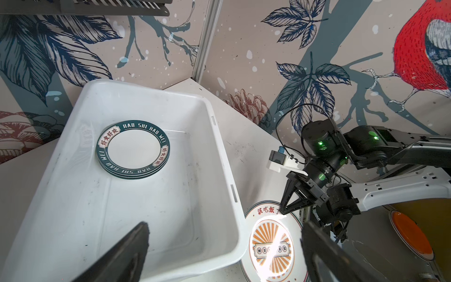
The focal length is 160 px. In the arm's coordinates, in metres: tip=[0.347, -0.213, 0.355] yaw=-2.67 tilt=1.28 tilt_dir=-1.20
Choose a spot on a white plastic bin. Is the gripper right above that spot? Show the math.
White plastic bin: at (88, 206)
Going straight down, the gripper lands at: (177, 278)
Gap right in the image: about -0.198 m
Gap up in the image: about 0.122 m
Image right, in the arm's axes = (cos(yaw), sin(yaw)) = (cos(-2.67), sin(-2.67)) = (-0.891, -0.454)
Image up, in the arm's axes = (-sin(yaw), cos(yaw)) = (0.454, -0.891)
Move = gap right * image right + gap up * image up = -0.198 * (-0.891, -0.454) + 0.122 * (0.454, -0.891) = (0.232, -0.019) m
Goal = tip + move = (0.347, -0.213) + (0.232, -0.019) = (0.579, -0.232) m
Distance to move = sqrt(0.232^2 + (-0.019)^2) = 0.233 m
Lined up (within 0.02 m)? 0.233 >= 0.02, so no
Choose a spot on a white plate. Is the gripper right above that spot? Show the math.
White plate: at (273, 228)
Going straight down, the gripper lands at: (177, 278)
Gap right in the image: about 0.217 m
Gap up in the image: about 0.099 m
Image right, in the arm's axes = (cos(yaw), sin(yaw)) = (cos(-2.67), sin(-2.67)) = (-0.891, -0.454)
Image up, in the arm's axes = (-sin(yaw), cos(yaw)) = (0.454, -0.891)
Move = gap right * image right + gap up * image up = 0.217 * (-0.891, -0.454) + 0.099 * (0.454, -0.891) = (-0.148, -0.187) m
Goal = tip + move = (0.347, -0.213) + (-0.148, -0.187) = (0.199, -0.400) m
Distance to move = sqrt((-0.148)^2 + (-0.187)^2) = 0.238 m
Lined up (within 0.02 m)? 0.238 >= 0.02, so no
